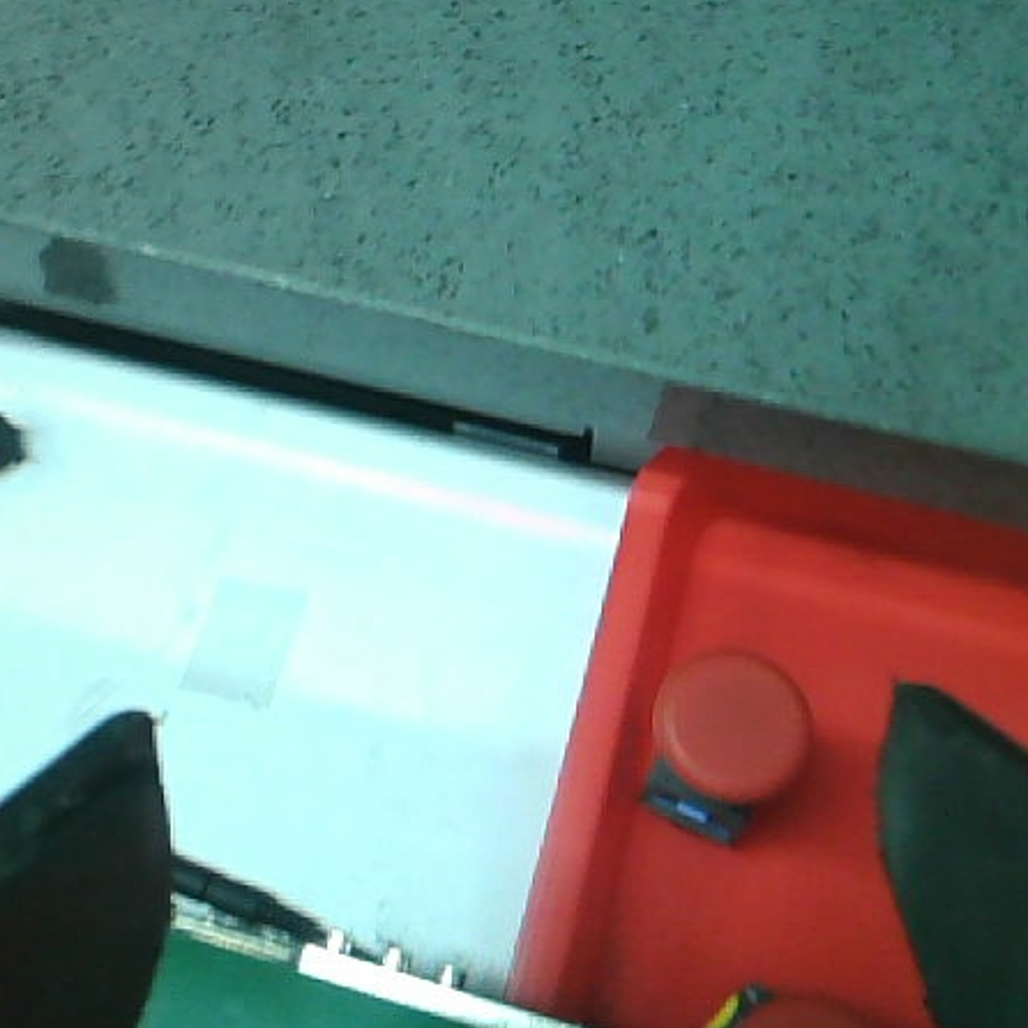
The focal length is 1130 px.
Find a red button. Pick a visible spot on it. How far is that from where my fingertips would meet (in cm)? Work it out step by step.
Where the fingertips would meet: at (542, 787), depth ≈ 11.7 cm
Red button: at (734, 722), depth ≈ 28.0 cm
Ahead = object depth - fingertip depth = 28.0 - 11.7 = 16.3 cm
Right of the fingertips ≈ 5.1 cm
Down from the fingertips ≈ 2.9 cm
Total distance = sqrt(ahead^2 + right^2 + down^2) = sqrt(16.3^2 + 5.1^2 + 2.9^2) = 17.3 cm
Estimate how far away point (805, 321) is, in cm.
30.7
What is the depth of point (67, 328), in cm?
43.3
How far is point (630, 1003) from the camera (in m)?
0.319
